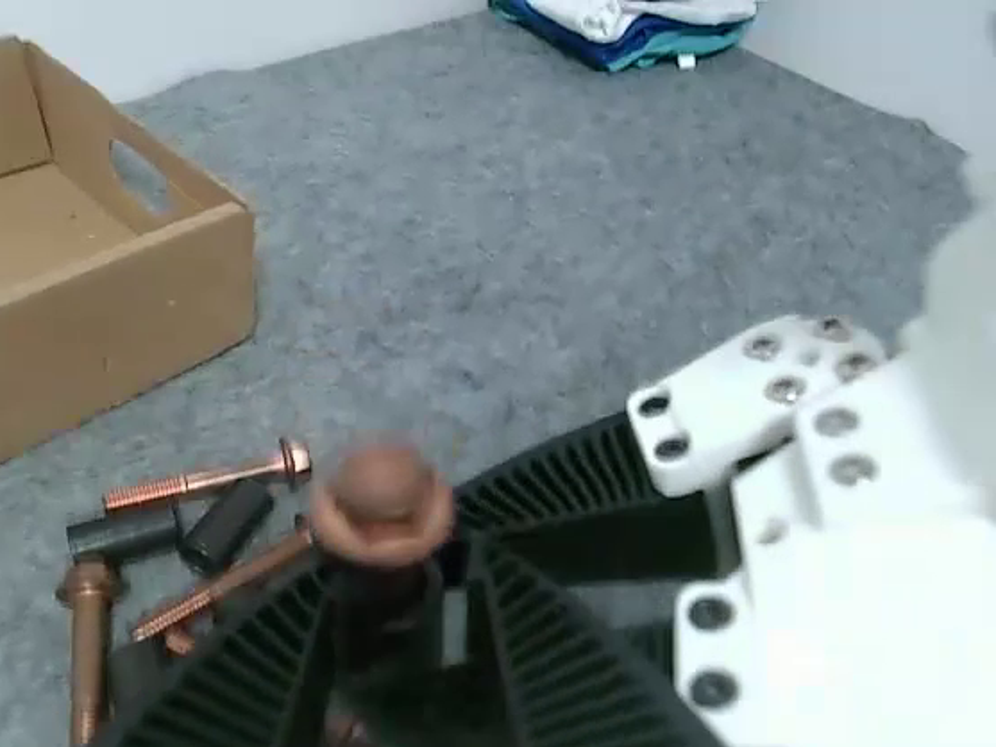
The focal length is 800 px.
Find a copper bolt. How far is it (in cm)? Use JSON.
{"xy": [88, 590], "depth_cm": 25.5}
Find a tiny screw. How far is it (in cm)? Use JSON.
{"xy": [712, 688], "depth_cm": 10.3}
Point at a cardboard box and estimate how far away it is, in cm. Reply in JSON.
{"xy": [43, 295], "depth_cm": 26.8}
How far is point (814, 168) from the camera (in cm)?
53.3
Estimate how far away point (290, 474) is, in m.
0.297
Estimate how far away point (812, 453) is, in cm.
11.1
